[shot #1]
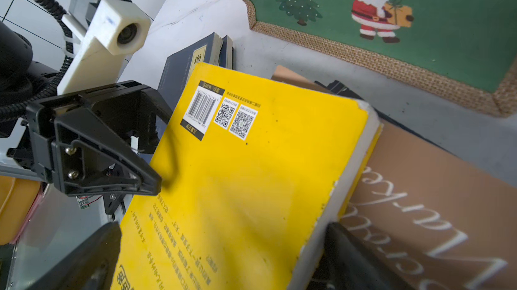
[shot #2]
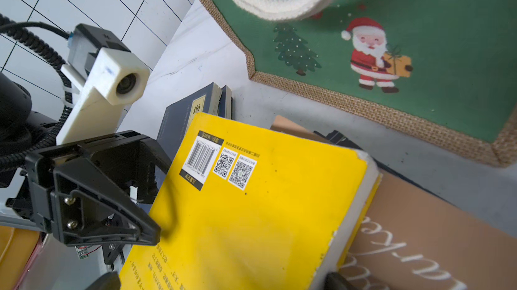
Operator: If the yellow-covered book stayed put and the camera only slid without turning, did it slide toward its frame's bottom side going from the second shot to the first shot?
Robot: yes
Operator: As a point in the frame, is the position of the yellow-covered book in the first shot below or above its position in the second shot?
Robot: above
